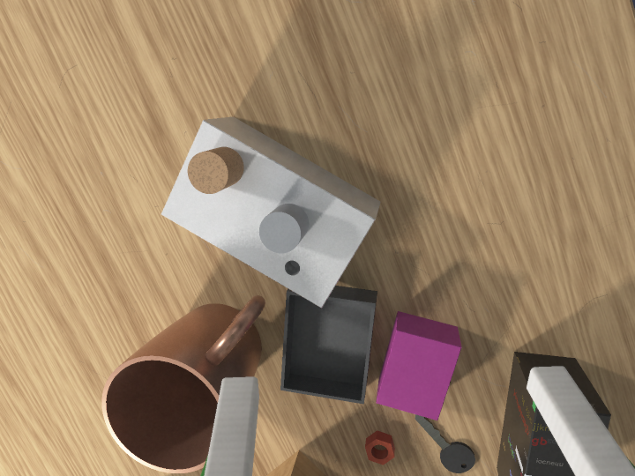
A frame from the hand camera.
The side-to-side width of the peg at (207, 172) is 0.9 inches.
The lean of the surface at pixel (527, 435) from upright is 2°.
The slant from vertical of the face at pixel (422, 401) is 90°.
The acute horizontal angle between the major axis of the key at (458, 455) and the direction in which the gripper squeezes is 58°.
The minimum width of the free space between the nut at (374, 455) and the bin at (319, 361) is 1.4 inches.
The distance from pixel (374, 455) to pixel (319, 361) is 3.2 inches.
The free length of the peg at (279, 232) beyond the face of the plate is 0.9 inches.
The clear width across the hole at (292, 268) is 0.4 inches.
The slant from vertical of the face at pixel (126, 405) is 2°.
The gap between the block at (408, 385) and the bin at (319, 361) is 0.3 inches.
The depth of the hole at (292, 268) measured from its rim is 0.6 inches.
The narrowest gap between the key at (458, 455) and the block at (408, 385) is 0.6 inches.
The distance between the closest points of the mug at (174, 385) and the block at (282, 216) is 0.7 inches.
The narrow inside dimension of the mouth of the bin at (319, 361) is 2.1 inches.
